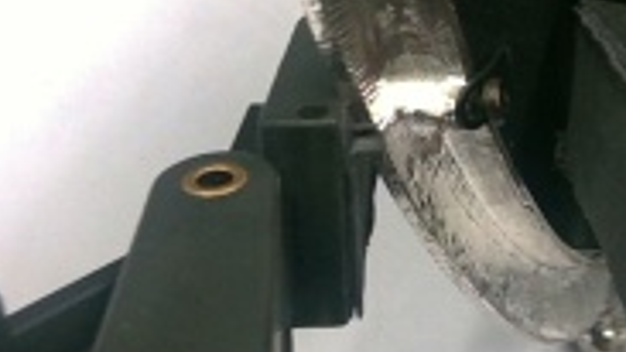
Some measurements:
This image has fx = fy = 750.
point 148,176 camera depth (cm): 18.2
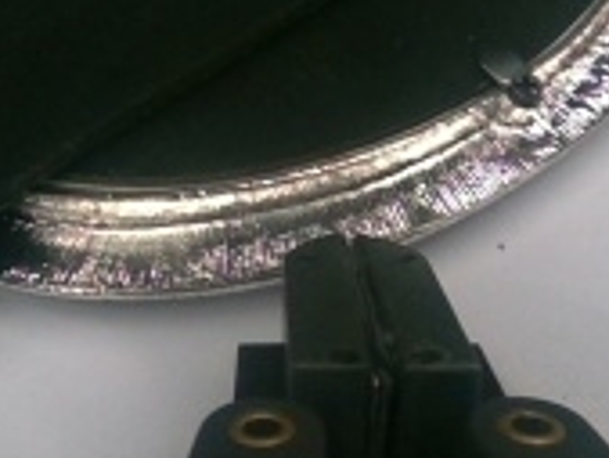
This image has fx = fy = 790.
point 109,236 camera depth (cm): 11.1
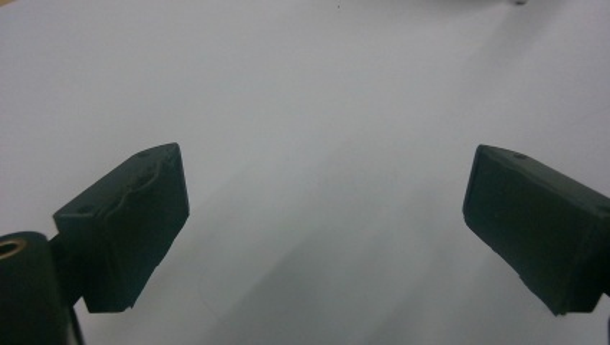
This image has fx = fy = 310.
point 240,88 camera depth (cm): 19.2
